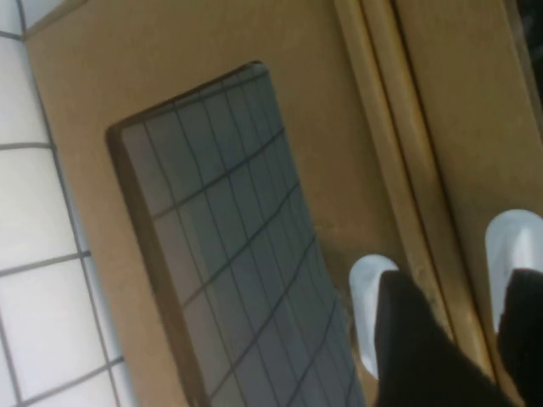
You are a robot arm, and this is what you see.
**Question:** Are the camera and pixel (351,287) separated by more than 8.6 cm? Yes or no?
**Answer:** Yes.

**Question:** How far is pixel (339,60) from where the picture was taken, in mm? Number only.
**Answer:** 149

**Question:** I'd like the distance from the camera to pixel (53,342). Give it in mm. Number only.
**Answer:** 211

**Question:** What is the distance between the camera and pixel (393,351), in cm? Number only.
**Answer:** 8.3

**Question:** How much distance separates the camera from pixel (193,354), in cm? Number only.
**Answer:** 20.9

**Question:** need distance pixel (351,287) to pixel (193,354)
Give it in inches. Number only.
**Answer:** 3.2

